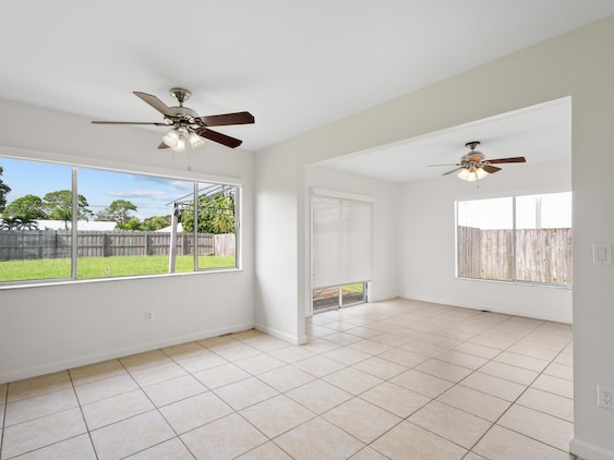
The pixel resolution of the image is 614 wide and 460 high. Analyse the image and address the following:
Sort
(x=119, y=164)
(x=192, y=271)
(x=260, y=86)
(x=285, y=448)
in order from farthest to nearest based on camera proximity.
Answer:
(x=192, y=271) > (x=119, y=164) > (x=260, y=86) > (x=285, y=448)

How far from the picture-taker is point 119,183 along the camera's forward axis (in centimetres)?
361

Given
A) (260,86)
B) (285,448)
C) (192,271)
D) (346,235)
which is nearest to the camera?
(285,448)

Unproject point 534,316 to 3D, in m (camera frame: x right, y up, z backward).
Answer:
(3.80, -1.45, -5.37)

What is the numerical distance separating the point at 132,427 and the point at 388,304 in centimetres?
509

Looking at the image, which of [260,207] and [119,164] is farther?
[260,207]

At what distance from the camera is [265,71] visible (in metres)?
2.46

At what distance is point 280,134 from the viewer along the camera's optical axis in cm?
393

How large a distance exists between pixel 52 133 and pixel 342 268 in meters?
4.61

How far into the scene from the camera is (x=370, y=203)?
6.48 m

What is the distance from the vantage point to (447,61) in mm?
2362

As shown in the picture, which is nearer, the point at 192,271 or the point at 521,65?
the point at 521,65

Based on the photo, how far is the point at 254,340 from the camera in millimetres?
4097

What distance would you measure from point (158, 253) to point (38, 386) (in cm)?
168

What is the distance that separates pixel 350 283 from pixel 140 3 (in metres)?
5.20

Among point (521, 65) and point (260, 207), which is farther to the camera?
point (260, 207)

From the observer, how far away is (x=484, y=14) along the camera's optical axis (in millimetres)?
1878

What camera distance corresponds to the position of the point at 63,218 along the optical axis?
322cm

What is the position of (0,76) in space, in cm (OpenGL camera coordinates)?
(-248, 124, -245)

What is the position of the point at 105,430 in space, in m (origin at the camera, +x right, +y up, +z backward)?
(-1.44, -1.42, -2.18)

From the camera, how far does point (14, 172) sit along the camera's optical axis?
2.96m

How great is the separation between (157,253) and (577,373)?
407 centimetres

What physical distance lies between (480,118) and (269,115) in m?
1.95
